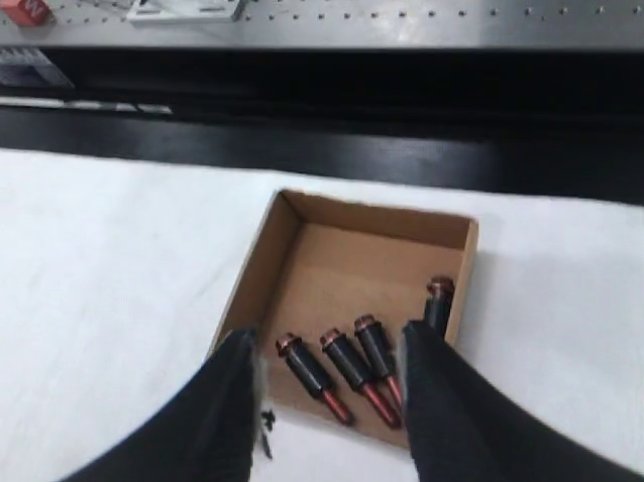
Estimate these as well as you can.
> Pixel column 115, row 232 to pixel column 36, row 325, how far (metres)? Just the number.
0.098
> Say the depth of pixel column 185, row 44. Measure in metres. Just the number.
0.462
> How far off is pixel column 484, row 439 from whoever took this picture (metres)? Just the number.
0.074
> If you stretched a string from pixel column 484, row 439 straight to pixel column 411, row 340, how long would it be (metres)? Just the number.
0.038
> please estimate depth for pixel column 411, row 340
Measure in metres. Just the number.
0.111
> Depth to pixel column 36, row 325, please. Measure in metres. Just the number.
0.425
